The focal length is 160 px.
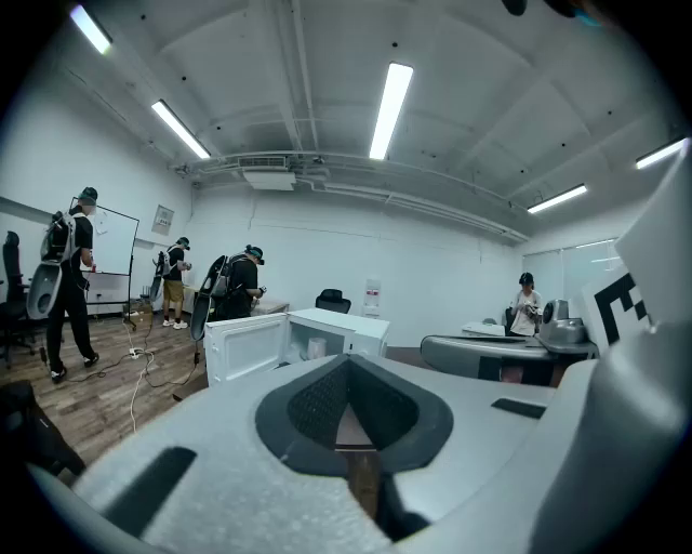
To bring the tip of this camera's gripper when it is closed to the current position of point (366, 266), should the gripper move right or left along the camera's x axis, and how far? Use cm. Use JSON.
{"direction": "right", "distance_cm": 35.2}

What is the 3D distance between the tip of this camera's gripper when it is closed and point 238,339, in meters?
0.552

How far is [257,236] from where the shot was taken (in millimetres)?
2968

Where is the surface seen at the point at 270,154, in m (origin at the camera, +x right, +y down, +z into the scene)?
(-1.213, -1.944, 2.126)

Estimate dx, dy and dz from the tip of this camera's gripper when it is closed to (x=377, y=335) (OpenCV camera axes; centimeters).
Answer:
(10.2, 16.0, 44.0)

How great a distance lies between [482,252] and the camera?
124.65 inches

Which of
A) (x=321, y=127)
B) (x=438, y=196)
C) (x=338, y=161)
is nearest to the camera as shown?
(x=321, y=127)

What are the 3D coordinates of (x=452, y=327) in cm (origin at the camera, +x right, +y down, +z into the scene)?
(222.0, 109.1, 299.6)

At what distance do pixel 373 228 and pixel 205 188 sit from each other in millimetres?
4102

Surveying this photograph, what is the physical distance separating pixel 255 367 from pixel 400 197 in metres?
2.932

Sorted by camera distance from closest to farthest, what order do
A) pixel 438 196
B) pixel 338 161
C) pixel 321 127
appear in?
pixel 321 127 < pixel 338 161 < pixel 438 196

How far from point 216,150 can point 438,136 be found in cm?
394.1

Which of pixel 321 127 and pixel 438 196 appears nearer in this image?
pixel 321 127

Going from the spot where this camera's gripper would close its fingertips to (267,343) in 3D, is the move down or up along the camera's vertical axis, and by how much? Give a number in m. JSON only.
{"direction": "down", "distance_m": 0.231}

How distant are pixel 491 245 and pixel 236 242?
580.4cm

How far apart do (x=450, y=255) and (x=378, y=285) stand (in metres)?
1.717

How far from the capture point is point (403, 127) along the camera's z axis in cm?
204.7

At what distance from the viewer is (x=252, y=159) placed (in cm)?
211.5

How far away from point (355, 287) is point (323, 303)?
2.988 ft

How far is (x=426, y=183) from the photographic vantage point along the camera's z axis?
2.868m

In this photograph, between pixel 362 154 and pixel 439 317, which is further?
pixel 439 317

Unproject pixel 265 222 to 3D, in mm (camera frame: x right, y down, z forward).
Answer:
(-1625, -1064, 2992)

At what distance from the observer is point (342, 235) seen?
9.975ft

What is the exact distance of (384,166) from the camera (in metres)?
2.607

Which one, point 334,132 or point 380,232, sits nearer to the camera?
point 334,132

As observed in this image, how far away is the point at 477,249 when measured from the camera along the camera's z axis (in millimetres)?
3164

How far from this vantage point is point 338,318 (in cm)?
76.9
